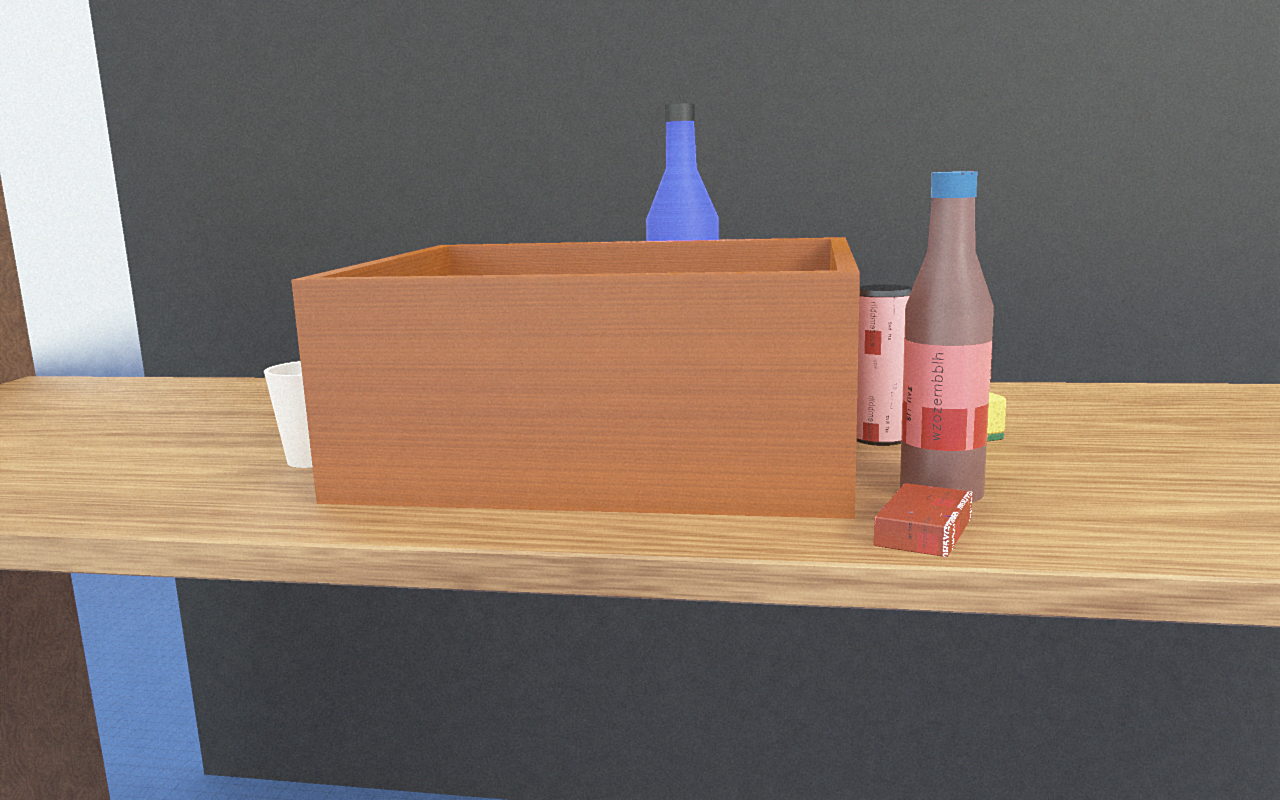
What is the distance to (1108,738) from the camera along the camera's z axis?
4.634 feet

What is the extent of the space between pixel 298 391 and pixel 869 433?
1.585 feet

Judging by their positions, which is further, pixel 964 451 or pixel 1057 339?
pixel 1057 339

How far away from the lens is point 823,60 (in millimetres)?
1268

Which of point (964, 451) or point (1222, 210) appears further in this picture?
point (1222, 210)

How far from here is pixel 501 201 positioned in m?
1.382

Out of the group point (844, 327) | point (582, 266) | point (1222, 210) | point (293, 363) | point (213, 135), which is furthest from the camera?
point (213, 135)

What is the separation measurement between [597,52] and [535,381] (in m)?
0.756

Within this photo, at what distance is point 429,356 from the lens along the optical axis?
2.337 feet

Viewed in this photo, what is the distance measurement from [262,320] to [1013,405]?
1069mm

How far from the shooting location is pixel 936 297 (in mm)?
683

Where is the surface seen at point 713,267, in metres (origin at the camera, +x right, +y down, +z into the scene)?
(0.070, -0.126, 0.950)

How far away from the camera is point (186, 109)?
1.430 metres

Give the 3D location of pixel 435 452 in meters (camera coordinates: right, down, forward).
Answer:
(-0.150, 0.038, 0.729)

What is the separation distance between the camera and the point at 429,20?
4.401 ft

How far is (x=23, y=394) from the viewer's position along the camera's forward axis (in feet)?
3.877

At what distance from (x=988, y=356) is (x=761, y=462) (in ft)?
0.576
